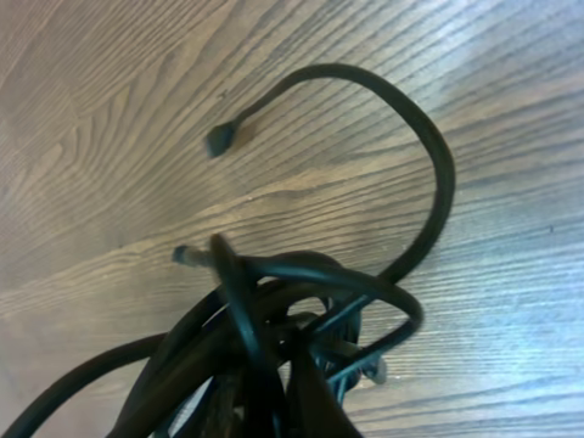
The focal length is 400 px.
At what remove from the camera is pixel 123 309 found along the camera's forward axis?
1.416 feet

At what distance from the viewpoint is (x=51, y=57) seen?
35.5cm

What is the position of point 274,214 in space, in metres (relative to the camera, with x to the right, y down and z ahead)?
(-0.013, -0.003, 0.292)

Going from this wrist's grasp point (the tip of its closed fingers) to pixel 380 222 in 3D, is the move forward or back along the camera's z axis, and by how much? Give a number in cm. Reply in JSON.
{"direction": "forward", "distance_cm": 15.9}

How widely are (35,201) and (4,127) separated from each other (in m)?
0.089

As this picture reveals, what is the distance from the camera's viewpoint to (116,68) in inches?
12.60

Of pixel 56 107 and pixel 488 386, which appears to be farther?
pixel 56 107

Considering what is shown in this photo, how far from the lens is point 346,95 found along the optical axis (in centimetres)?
23.7

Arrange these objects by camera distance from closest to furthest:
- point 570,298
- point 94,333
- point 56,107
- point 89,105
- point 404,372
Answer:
point 570,298, point 404,372, point 89,105, point 56,107, point 94,333

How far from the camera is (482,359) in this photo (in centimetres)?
25.0

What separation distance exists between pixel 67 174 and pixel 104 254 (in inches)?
3.60

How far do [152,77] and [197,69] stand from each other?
47 mm

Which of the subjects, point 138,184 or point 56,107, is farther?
point 56,107

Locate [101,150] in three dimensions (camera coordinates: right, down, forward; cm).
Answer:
(-17.8, -6.4, 36.2)

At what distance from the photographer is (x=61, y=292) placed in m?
0.488

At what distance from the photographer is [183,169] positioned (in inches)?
12.61

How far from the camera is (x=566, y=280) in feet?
0.700

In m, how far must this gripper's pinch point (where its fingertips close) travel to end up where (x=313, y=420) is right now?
0.036

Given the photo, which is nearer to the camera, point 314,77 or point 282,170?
point 314,77

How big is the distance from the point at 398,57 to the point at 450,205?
0.285ft

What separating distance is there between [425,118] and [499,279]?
102mm

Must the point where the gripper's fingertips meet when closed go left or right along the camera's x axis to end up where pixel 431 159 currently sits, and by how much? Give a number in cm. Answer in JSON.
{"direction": "right", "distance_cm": 8.2}

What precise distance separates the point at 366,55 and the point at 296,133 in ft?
0.214

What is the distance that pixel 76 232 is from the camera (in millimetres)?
429

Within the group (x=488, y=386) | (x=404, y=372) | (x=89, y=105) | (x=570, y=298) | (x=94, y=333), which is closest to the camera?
(x=570, y=298)

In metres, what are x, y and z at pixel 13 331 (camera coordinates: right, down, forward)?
(-0.439, 0.178, 0.608)

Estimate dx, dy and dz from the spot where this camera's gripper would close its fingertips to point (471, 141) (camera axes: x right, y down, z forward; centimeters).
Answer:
(9.9, -7.6, 11.9)
